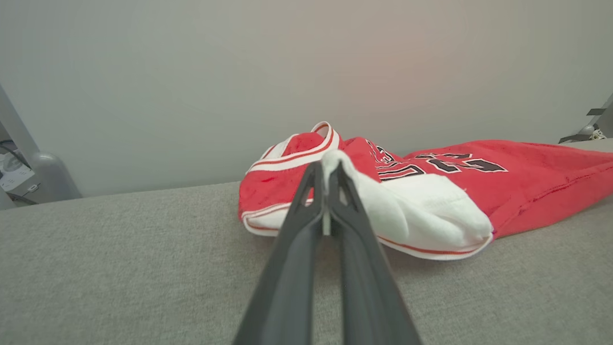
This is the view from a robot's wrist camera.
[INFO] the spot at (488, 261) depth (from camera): 8.5 in
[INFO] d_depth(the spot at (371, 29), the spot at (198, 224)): 6.5 in
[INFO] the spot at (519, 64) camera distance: 19.1 in
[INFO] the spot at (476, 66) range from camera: 18.6 in
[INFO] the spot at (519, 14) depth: 16.5 in
